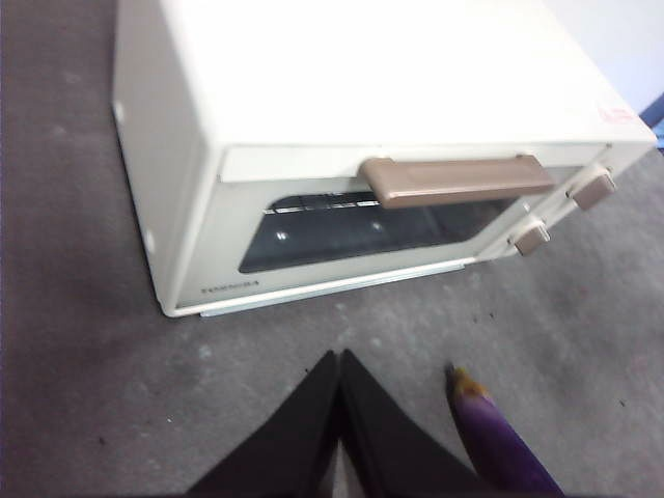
Pointing the fingers straight at the oven at x=312, y=104 calls for a shift of 1 centimeter to the left and 6 centimeters up.
The z-distance from the camera to the oven at x=312, y=104 is 23 centimeters.
